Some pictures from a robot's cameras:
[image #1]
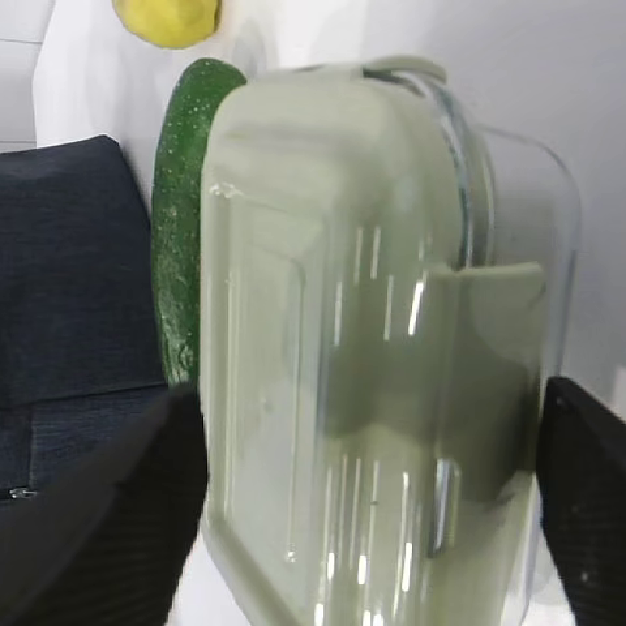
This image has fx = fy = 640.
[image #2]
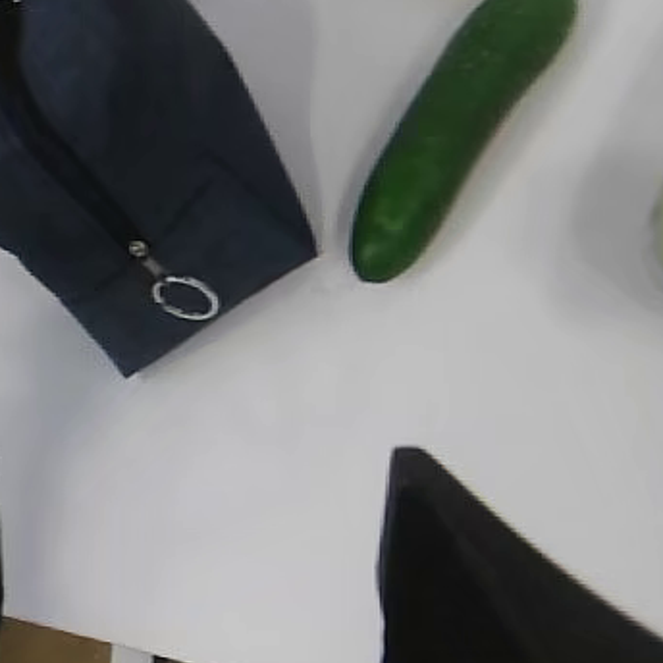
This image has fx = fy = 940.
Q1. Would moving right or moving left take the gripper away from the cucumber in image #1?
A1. right

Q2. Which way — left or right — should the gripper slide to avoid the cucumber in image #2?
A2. left

